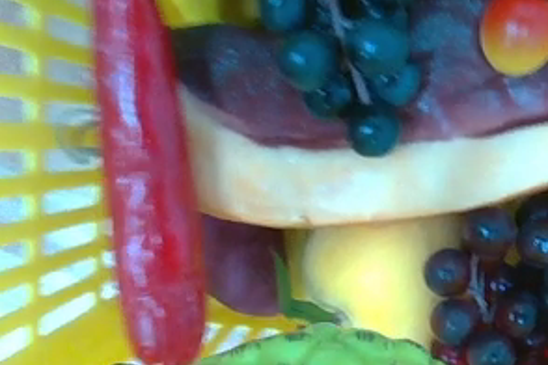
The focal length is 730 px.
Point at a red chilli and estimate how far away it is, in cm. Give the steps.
Pixel: (144, 135)
Endpoints: (99, 115), (178, 104)
Span in the image = √((178 − 99)² + (115 − 104)²) = 80 px
True span ≈ 2.5 cm
Depth = focal length × true span / span in the image = 730 × 2.5 / 80 = 22.8 cm
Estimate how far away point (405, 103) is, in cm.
24.9
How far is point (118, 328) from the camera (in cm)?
32.1
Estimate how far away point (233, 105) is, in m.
0.251
